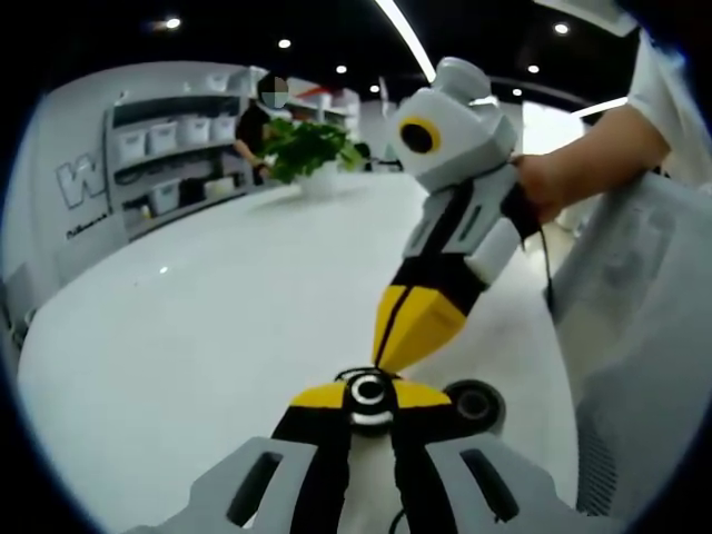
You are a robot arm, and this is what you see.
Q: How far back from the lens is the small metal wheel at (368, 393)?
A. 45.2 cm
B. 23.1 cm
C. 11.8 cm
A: C
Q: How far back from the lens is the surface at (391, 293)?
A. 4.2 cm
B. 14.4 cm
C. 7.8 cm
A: B
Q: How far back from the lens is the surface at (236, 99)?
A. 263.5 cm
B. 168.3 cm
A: B
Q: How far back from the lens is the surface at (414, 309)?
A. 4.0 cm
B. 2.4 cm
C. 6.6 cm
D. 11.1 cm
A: D
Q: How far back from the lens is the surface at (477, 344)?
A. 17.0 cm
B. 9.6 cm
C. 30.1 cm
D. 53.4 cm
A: A
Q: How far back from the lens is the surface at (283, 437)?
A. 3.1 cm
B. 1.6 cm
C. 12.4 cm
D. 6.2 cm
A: D
